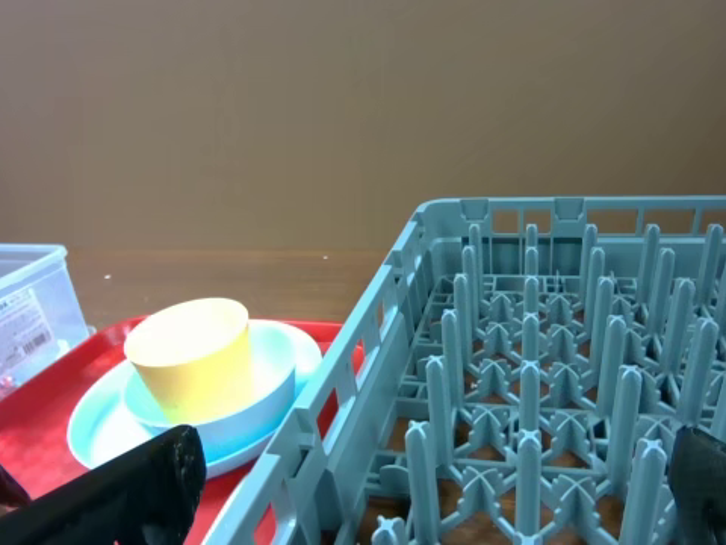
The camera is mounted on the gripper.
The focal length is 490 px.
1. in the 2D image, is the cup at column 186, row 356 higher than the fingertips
Yes.
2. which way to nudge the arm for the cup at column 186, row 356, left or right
Pretty sure it's left.
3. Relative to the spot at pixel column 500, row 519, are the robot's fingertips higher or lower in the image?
The robot's fingertips are higher in the image.
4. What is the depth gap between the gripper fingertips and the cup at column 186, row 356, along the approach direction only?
Close to 179 millimeters.
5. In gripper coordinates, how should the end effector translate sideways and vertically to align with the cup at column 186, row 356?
It's 156 millimeters to the left and 102 millimeters down.
